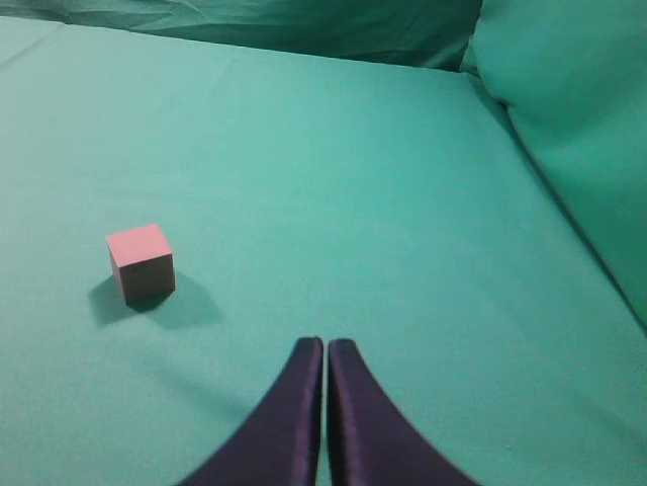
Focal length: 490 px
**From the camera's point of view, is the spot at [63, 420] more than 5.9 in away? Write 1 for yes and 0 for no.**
1

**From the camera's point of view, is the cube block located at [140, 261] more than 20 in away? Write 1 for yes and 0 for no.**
0

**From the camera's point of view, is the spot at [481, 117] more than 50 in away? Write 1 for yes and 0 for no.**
0

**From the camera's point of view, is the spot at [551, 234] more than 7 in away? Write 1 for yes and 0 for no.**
1

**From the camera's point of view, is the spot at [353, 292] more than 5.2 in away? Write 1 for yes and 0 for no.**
1

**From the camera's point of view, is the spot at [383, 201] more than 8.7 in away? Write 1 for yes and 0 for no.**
1

